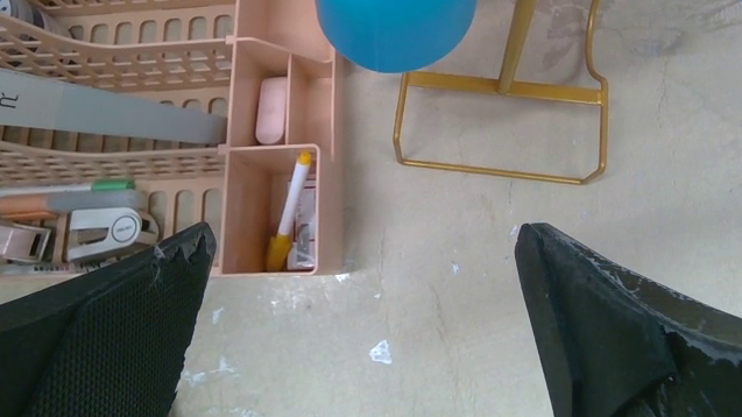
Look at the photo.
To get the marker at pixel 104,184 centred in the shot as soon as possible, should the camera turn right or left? Left
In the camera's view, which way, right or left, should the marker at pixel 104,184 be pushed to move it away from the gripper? Left
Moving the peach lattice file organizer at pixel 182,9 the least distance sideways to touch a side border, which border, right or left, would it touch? Left
